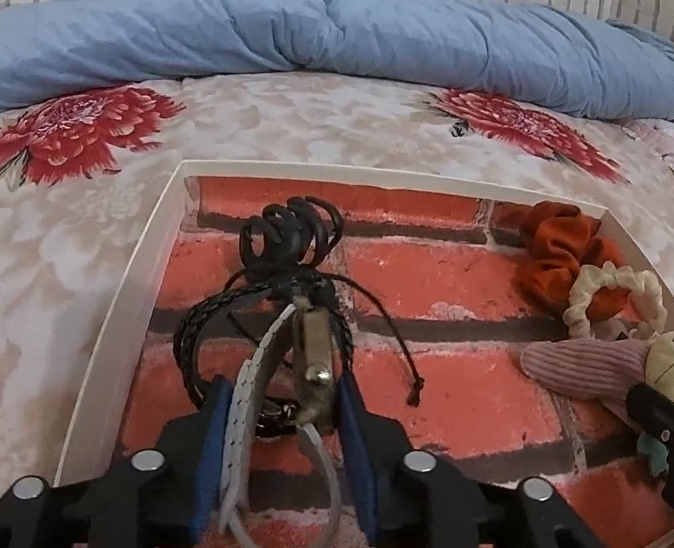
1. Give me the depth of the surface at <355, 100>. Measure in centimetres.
about 45.3cm
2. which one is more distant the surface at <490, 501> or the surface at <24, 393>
the surface at <24, 393>
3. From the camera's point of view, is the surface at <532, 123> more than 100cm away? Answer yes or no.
no
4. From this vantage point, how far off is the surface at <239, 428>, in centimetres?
about 9.9cm
